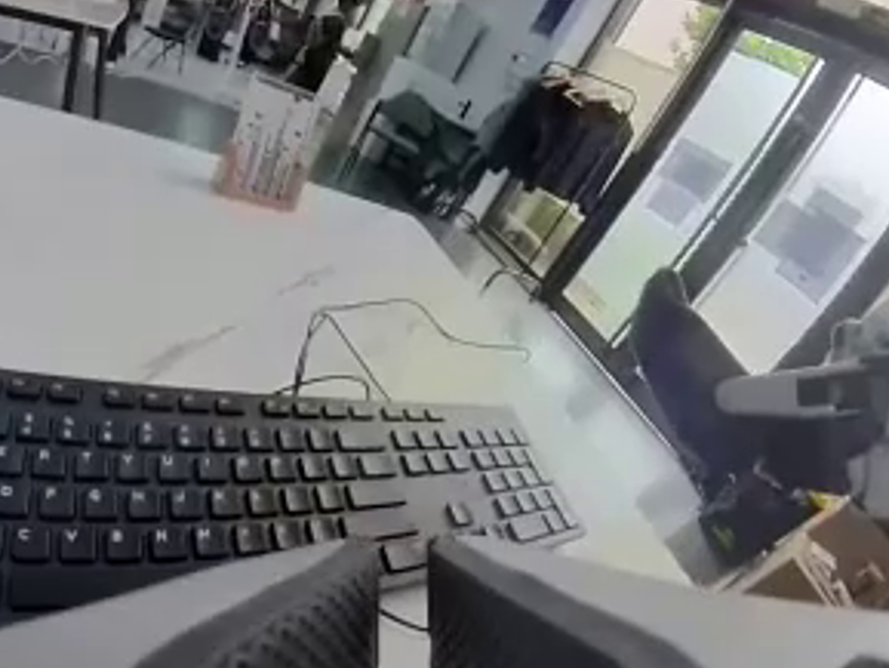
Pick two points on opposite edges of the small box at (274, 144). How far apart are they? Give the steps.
Actual size ≈ 9.7 cm
Edges: (234, 131), (313, 157)
Size in the image = sqrt((313 - 234)^2 + (157 - 131)^2) = 83 px
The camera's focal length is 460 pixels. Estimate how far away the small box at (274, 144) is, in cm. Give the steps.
Distance from the camera = focal length * actual size / size in the image = 460 * 9.7 / 83 = 53.8 cm
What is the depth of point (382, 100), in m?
3.854
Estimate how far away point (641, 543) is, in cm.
34.4
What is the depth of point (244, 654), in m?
0.064
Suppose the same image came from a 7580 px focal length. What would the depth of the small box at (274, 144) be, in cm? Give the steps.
Distance from the camera = focal length * actual size / size in the image = 7580 * 9.7 / 83 = 885.9 cm
